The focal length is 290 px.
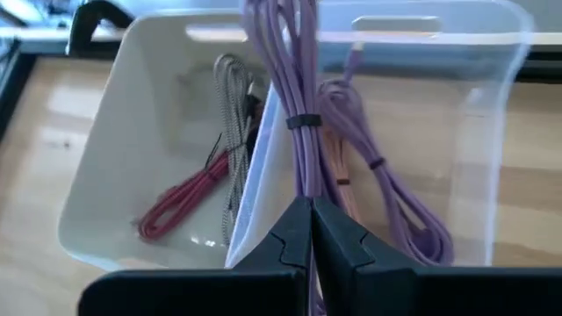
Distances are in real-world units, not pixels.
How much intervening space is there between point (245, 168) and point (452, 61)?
0.594ft

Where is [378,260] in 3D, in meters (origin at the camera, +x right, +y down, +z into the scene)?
(0.020, 0.022, 0.060)

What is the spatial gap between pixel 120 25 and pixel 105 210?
25.6 centimetres

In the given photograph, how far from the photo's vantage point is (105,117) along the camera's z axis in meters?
0.226

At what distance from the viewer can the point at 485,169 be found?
8.26 inches

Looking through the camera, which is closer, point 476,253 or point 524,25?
point 524,25

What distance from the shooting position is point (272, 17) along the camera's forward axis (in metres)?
0.115

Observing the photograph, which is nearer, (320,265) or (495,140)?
(320,265)

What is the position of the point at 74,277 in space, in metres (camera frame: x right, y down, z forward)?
(-0.219, 0.123, 0.289)

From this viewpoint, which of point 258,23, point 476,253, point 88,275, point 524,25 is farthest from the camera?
point 88,275

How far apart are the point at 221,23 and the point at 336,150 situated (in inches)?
5.38

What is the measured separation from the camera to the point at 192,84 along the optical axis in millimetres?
295

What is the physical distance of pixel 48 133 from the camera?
35.2cm

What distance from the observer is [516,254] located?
0.632 ft

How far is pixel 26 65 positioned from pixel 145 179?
0.296 metres

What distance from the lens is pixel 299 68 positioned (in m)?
0.116

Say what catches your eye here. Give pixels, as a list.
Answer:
- purple USB cable (294, 105)

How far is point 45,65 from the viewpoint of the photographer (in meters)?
0.385
